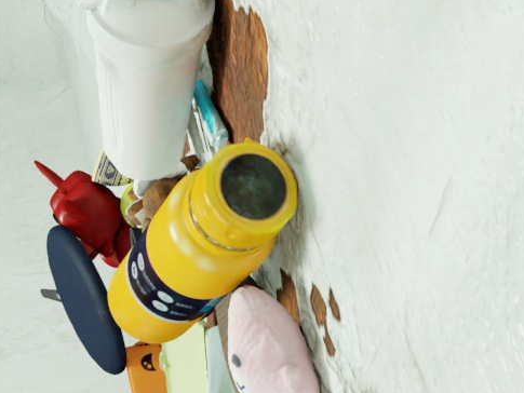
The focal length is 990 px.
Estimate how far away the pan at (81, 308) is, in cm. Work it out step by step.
Edge pixels: (49, 229), (122, 371)
True size across the line of sight ≈ 20.8 cm
Size in pixels = √((122 − 49)² + (371 − 229)²) = 160 px
Distance from the camera = focal length × true size ÷ size in pixels = 990 × 20.8 ÷ 160 = 128.7 cm
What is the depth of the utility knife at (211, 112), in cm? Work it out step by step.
Edge pixels: (195, 80), (225, 146)
True size across the line of sight ≈ 5.9 cm
Size in pixels = √((225 − 195)² + (146 − 80)²) = 72 px
Distance from the camera = focal length × true size ÷ size in pixels = 990 × 5.9 ÷ 72 = 81.1 cm
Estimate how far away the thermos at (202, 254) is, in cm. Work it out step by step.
Edge pixels: (284, 160), (118, 327)
True size across the line of sight ≈ 16.5 cm
Size in pixels = √((284 − 118)² + (327 − 160)²) = 235 px
Distance from the camera = focal length × true size ÷ size in pixels = 990 × 16.5 ÷ 235 = 69.5 cm
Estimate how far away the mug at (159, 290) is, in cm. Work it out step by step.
Edge pixels: (136, 237), (212, 310)
True size across the line of sight ≈ 10.2 cm
Size in pixels = √((212 − 136)² + (310 − 237)²) = 105 px
Distance from the camera = focal length × true size ÷ size in pixels = 990 × 10.2 ÷ 105 = 96.2 cm
